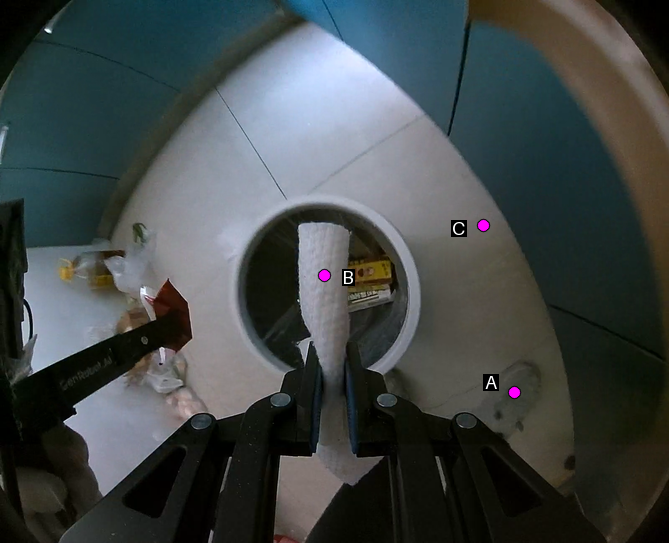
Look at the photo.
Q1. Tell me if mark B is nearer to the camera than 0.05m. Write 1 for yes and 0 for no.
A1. 0

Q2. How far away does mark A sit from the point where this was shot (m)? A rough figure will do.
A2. Approx. 0.45m

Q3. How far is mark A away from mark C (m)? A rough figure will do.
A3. Approx. 0.39m

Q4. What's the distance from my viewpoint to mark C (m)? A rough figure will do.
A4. Approx. 0.45m

